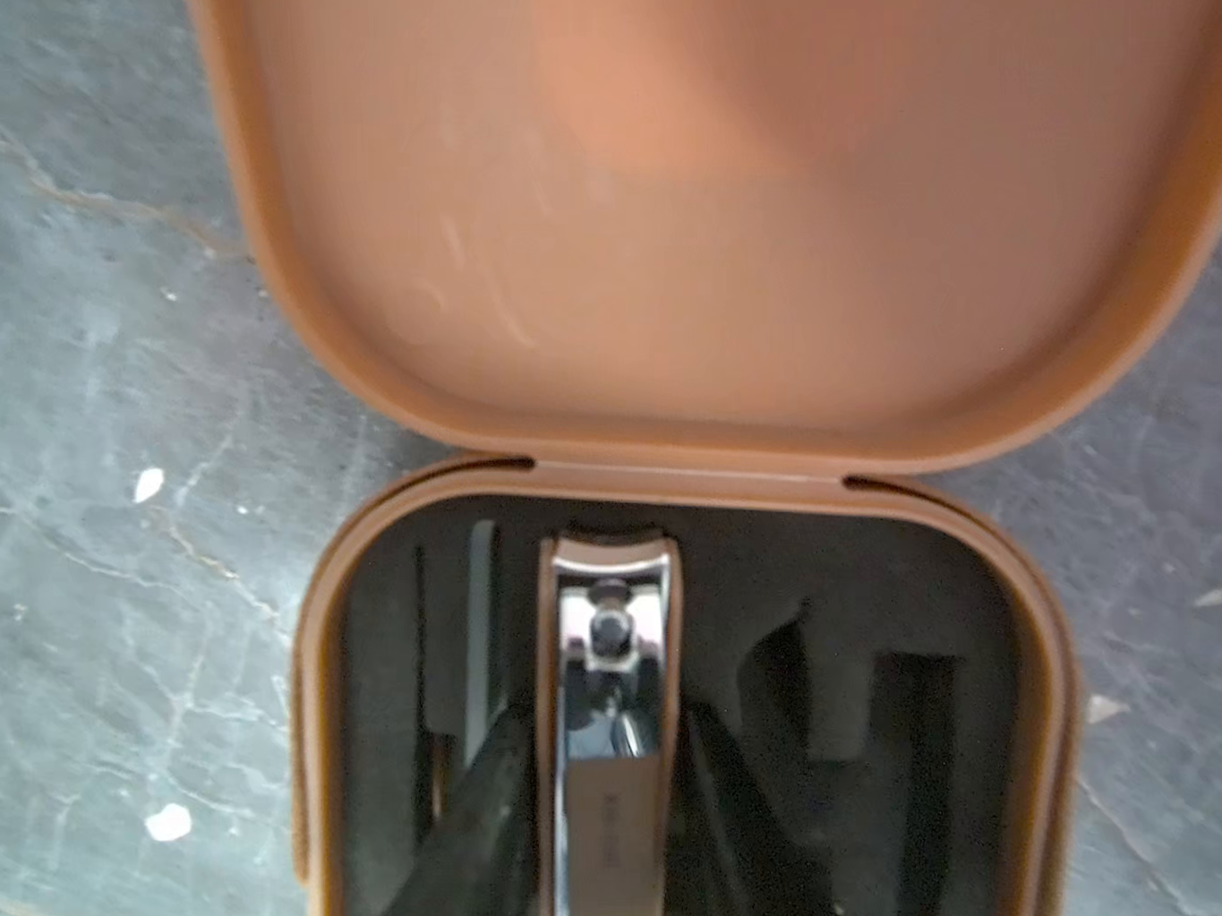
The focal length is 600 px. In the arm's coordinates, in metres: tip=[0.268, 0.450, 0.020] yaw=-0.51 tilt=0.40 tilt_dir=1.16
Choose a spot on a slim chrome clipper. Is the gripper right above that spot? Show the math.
Slim chrome clipper: pixel (611, 586)
Going straight down, the gripper lands at: (615, 760)
Error right in the image: about 0.000 m
Error up in the image: about 0.030 m
Image right, in the arm's axes = (cos(yaw), sin(yaw)) = (cos(-0.51), sin(-0.51)) = (0.873, -0.488)
Image up, in the arm's axes = (-sin(yaw), cos(yaw)) = (0.488, 0.873)
Move = error right * image right + error up * image up = 0.000 * (0.873, -0.488) + 0.030 * (0.488, 0.873) = (0.015, 0.026) m
Goal = tip + move = (0.268, 0.450) + (0.015, 0.026) = (0.283, 0.476) m
Length of the move = sqrt(0.015^2 + 0.026^2) = 0.030 m
Lined up (within 0.02 m)? 0.030 >= 0.02, so no
